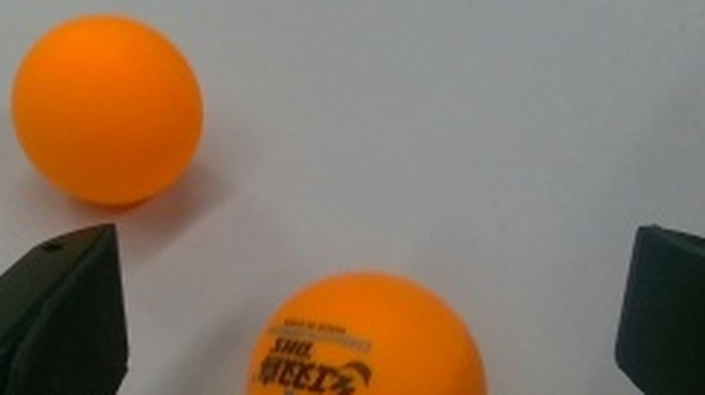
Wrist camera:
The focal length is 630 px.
Operator: If a laser pointer's dot moved from the plain ball at (105, 108) to the printed ball at (367, 390) on a screen displaying this picture, would it travel right or left?
A. left B. right
Robot: B
Operator: Suppose something hits the plain ball at (105, 108) on the side next to the printed ball at (367, 390). Does the plain ball at (105, 108) move left or right in the image?
A. left B. right
Robot: A
